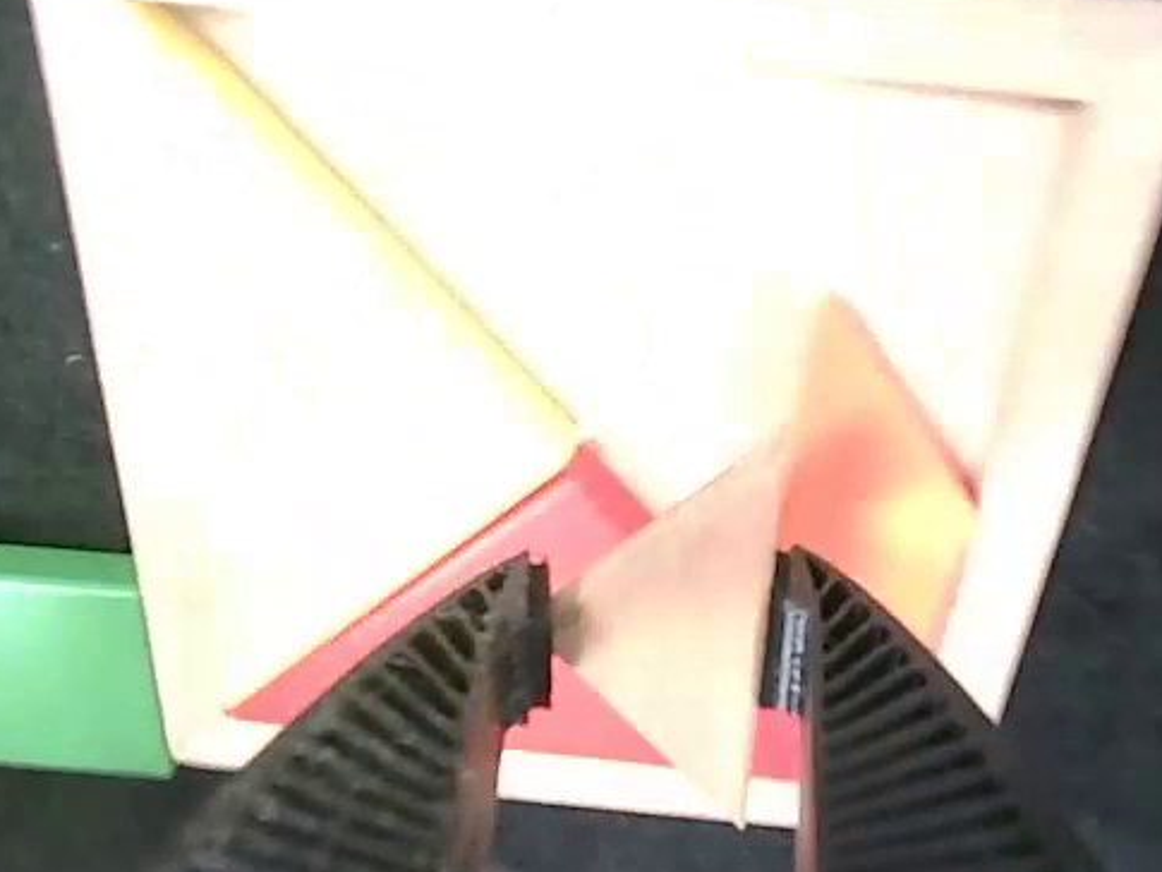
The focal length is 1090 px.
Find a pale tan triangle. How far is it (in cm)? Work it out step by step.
Location: (662, 628)
Opposite edges: (558, 608), (762, 632)
Span in the image = √((762 − 558)² + (632 − 608)²) = 205 px
Actual span ≈ 2.4 cm
Depth = focal length × actual span / span in the image = 1090 × 2.4 / 205 = 12.8 cm
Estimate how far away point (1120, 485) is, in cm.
15.0
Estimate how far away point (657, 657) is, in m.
0.123
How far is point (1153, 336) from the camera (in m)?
0.139
